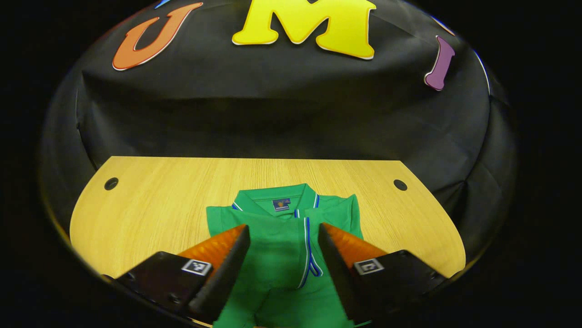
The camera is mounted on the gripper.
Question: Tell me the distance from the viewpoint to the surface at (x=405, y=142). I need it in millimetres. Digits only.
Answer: 378

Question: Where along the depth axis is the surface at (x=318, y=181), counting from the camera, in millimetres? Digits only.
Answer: 328

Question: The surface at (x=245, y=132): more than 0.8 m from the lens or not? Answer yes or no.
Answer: No

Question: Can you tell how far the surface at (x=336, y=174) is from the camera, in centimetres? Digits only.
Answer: 35.1

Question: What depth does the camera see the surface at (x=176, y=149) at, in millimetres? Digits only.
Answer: 313

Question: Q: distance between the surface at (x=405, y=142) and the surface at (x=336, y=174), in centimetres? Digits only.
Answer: 30.2

